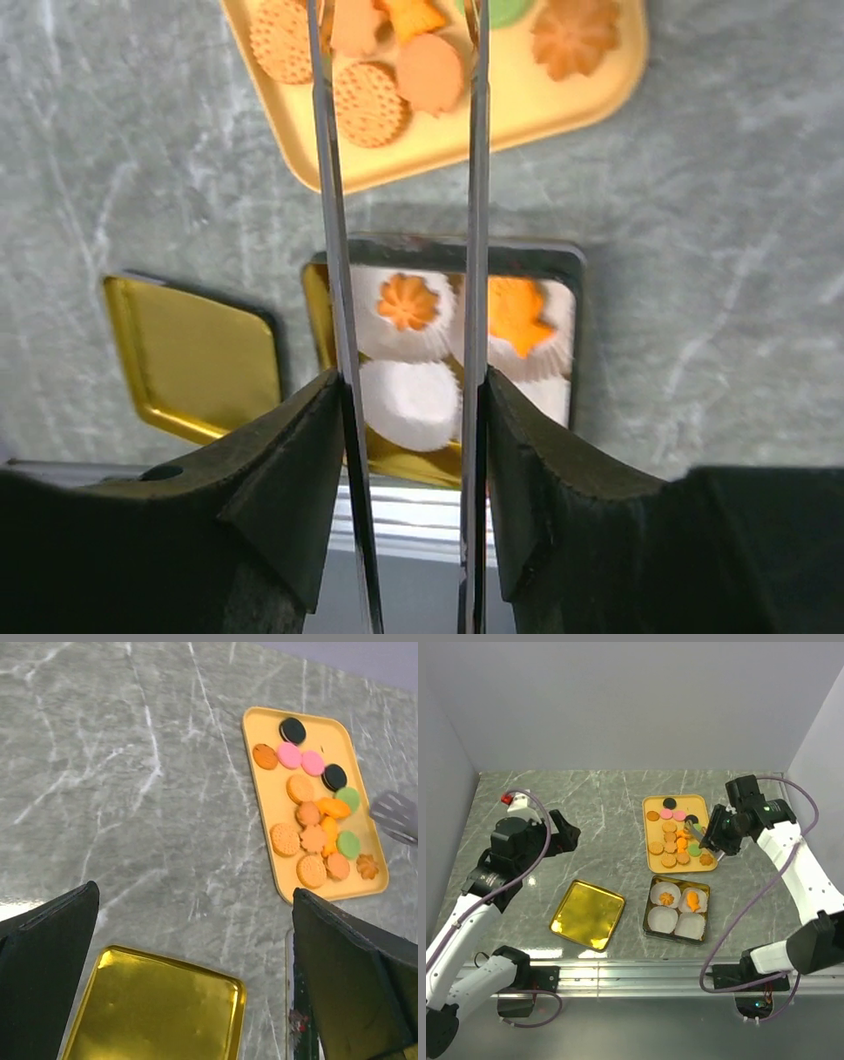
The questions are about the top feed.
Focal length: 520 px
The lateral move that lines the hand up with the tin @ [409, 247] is 10 millimeters to the left.
